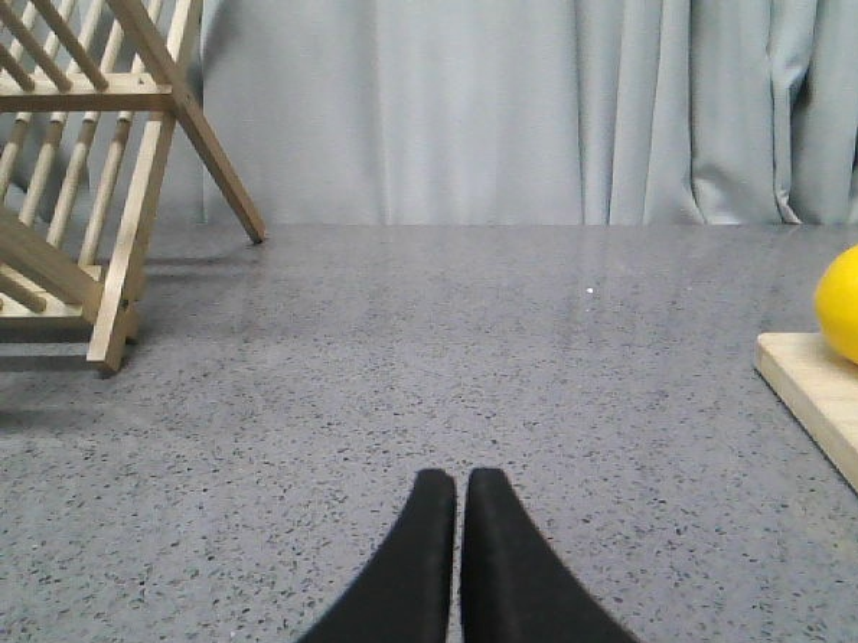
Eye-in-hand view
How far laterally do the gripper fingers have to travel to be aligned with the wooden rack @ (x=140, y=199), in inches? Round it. 7 inches to the left
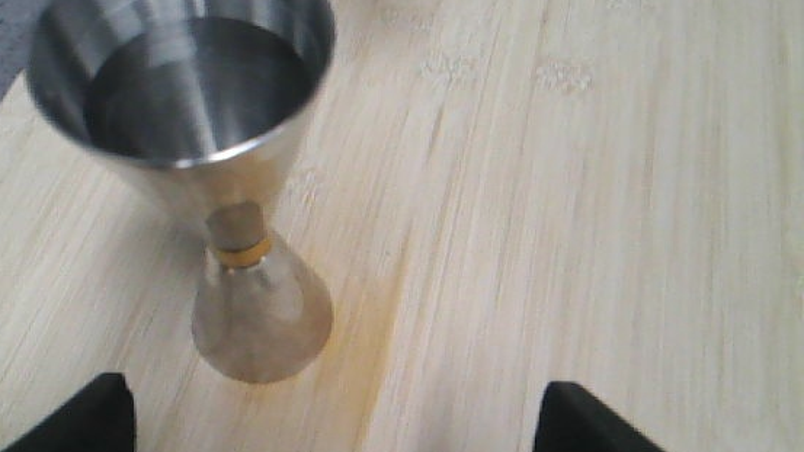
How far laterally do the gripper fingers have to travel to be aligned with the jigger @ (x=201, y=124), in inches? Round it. 1 inch to the left
